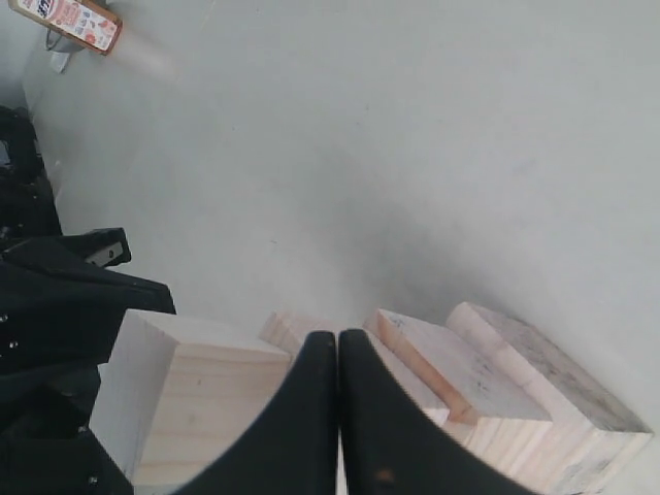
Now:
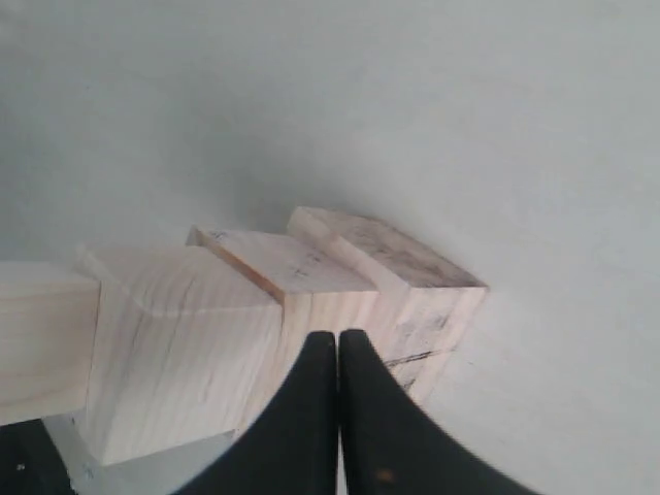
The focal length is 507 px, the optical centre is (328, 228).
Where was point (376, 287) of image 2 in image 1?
[550, 415]
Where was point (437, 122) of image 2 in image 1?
[618, 238]
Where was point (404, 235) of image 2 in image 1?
[559, 350]
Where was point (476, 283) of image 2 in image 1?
[644, 427]
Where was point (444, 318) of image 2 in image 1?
[608, 461]
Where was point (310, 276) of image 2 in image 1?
[491, 392]
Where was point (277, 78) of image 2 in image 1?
[436, 155]
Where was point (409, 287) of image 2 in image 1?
[593, 426]
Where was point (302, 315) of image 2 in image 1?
[486, 437]
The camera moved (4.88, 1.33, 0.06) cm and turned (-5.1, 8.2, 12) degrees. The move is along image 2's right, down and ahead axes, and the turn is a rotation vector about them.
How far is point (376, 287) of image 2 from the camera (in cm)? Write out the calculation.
Match in image 1: (550, 415)
Lens distortion: small
With the camera's turn undone = (550, 415) rotated by (5.1, -8.2, -12) degrees = (491, 318)
Shift in x = 491 - 376 = 115 px
Pixels from centre = 491 - 328 = 163 px
Depth = (focal length * move right - pixels from centre * move ahead) / shift = (507 * 4.88 - 163 * 0.06) / 115 = (2474.16 - 9.78) / 115 = 2464.38 / 115 = 21.4 cm
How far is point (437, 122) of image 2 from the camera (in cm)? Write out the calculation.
Match in image 1: (618, 238)
Lens distortion: small
With the camera's turn undone = (618, 238) rotated by (5.1, -8.2, -12) degrees = (522, 144)
Shift in x = 522 - 437 = 85 px
Pixels from centre = 522 - 328 = 194 px
Depth = (focal length * move right - pixels from centre * move ahead) / shift = (507 * 4.88 - 194 * 0.06) / 85 = (2474.16 - 11.64) / 85 = 2462.52 / 85 = 29.0 cm
